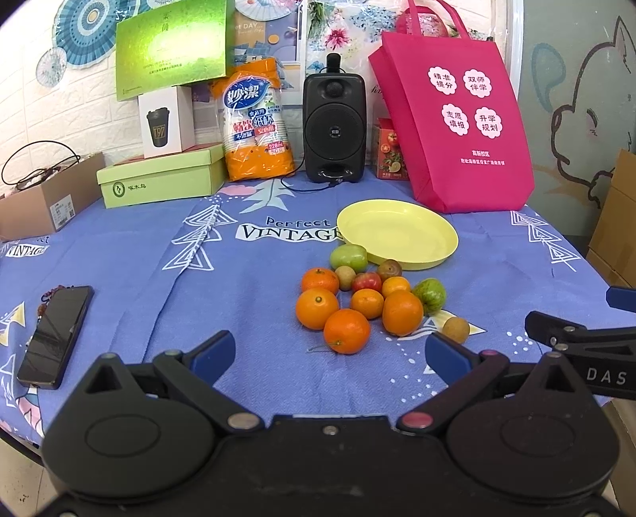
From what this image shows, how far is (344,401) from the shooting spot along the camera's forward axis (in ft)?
0.75

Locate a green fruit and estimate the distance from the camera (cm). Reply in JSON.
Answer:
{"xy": [349, 257], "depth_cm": 37.7}

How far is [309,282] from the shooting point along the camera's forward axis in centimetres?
33.1

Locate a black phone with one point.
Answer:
[56,336]

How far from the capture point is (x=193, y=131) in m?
0.63

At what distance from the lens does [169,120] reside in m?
0.53

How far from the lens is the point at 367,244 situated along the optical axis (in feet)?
1.44

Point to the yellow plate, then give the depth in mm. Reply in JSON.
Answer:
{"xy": [398, 233], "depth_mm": 469}

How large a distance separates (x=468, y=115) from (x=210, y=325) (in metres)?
0.64

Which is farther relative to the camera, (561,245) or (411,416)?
(561,245)

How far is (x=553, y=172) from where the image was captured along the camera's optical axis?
798mm

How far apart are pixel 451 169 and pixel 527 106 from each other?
19.61 inches

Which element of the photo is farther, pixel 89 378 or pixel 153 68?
pixel 153 68

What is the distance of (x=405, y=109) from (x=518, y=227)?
0.34m

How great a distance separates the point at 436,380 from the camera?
0.24m

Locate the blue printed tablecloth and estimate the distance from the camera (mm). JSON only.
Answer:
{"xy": [131, 263], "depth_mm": 377}

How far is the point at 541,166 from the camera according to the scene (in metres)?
0.79

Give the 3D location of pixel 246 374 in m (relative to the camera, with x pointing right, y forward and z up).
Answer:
(-0.072, 0.246, -0.098)

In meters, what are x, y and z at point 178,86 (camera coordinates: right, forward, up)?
(-0.325, 0.504, 0.389)

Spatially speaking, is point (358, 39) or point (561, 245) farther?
point (358, 39)

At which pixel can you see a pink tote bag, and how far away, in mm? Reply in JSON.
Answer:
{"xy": [457, 119], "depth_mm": 538}

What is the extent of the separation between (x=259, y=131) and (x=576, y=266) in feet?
2.32

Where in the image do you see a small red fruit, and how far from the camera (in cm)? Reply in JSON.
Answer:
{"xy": [367, 281], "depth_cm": 33.6}
